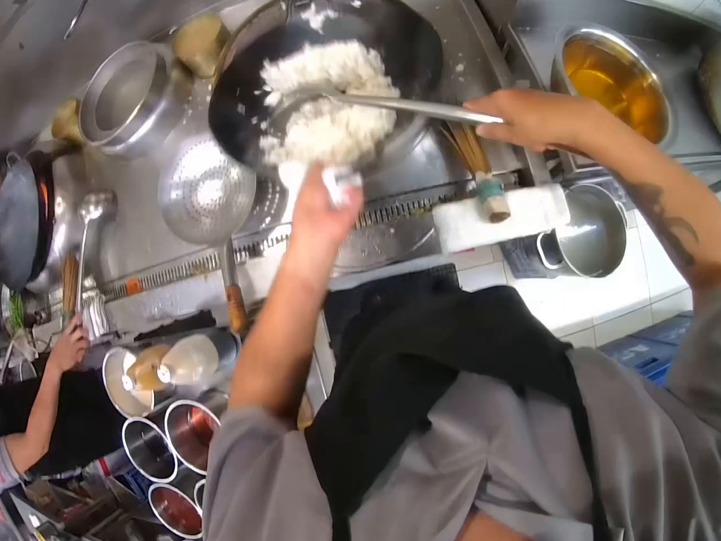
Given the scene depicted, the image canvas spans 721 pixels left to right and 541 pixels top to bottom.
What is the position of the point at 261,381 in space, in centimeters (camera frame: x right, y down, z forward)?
(-11.7, 12.9, 37.5)

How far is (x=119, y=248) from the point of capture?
827mm

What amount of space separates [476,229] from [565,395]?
1.544 feet

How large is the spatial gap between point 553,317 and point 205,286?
1479 mm

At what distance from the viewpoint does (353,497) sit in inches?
7.46

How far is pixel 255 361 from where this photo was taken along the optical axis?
15.17 inches

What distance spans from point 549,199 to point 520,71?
0.323 m

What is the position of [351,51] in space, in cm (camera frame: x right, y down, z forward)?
(-1.9, -38.1, 50.6)

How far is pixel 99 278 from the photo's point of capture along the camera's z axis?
837 mm

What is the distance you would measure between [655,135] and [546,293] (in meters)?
1.113

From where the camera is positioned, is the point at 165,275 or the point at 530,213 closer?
the point at 530,213

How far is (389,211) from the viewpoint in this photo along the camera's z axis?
75.5 centimetres

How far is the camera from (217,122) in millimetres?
590

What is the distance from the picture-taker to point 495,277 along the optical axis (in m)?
1.391

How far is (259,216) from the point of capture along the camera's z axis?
779 millimetres

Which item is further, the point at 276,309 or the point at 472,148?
the point at 472,148

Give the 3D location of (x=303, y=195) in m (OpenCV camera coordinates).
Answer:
(-0.069, -0.091, 0.405)

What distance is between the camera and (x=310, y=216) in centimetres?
40.0

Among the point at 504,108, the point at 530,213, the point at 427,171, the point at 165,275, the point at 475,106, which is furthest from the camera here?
the point at 165,275

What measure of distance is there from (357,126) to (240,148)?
0.237 m

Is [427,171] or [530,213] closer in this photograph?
[530,213]

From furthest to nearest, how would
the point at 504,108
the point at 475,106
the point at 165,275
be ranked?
1. the point at 165,275
2. the point at 475,106
3. the point at 504,108

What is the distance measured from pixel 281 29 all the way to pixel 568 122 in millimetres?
636
